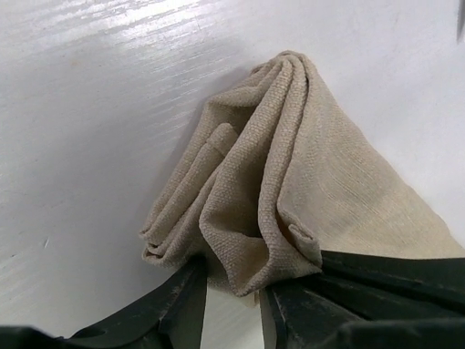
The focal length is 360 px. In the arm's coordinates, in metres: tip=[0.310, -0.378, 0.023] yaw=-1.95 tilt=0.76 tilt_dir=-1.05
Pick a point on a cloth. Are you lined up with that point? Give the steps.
Cloth: at (278, 181)
Spot straight below the gripper: (219, 252)
Error right in the image ≈ -0.002 m
Error up in the image ≈ 0.041 m
Image right, in the arm's axes = (cos(yaw), sin(yaw)) = (cos(-1.95), sin(-1.95)) = (-0.370, -0.929)
Image up, in the arm's axes = (-sin(yaw), cos(yaw)) = (0.929, -0.370)
Move = error right · image right + error up · image up = -0.002 · (-0.370, -0.929) + 0.041 · (0.929, -0.370) = (0.039, -0.013) m
Goal = tip + move = (0.310, -0.378) + (0.039, -0.013) = (0.349, -0.391) m
Length of the move = √(0.039² + (-0.013)²) = 0.041 m
Lined up (within 0.02 m)? 0.041 ≥ 0.02, so no
